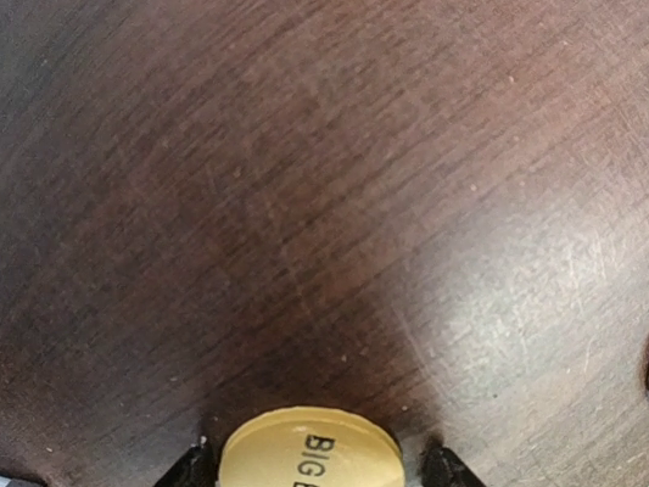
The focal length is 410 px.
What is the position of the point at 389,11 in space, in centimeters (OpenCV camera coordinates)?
(1.2, -4.4, 6.8)

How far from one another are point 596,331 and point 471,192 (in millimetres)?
49

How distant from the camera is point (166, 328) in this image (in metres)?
0.083

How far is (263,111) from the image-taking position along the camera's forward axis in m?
0.073

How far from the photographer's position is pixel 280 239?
3.10 inches

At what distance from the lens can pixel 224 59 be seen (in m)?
0.071

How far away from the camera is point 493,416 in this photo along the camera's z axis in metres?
0.088

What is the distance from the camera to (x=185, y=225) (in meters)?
0.078

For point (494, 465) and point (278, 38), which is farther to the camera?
point (494, 465)

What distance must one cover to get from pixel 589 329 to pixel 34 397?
147 mm

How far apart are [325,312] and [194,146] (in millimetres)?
42

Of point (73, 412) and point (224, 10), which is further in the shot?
point (73, 412)

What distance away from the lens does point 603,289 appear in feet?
0.265

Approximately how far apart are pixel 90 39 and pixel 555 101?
0.316 ft

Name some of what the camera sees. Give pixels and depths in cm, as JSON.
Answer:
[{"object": "Big Blind button", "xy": [312, 477], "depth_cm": 8.7}]

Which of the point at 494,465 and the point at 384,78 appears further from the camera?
the point at 494,465

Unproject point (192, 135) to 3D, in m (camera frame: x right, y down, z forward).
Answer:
(-0.025, -0.021, 0.074)

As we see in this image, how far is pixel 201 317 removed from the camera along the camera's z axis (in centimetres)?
8.3
